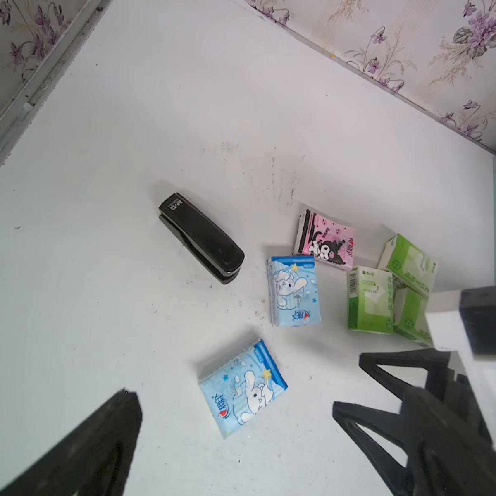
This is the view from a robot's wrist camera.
### Please report the distance between the lens and the pink pack. (in metres) Round it. Format: JSON
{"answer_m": 0.34}

### By how much, and which way, is the pink pack off to the side of the gripper (metres)? Round it. Format: JSON Positive means right.
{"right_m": 0.07}

### How far is it, along the gripper's heading, from the fingertips to the black stapler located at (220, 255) (metres)? Round it. Format: JSON
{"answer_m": 0.18}

### Should the hand be moved left or right to match up with the black stapler? Format: JSON
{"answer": "left"}

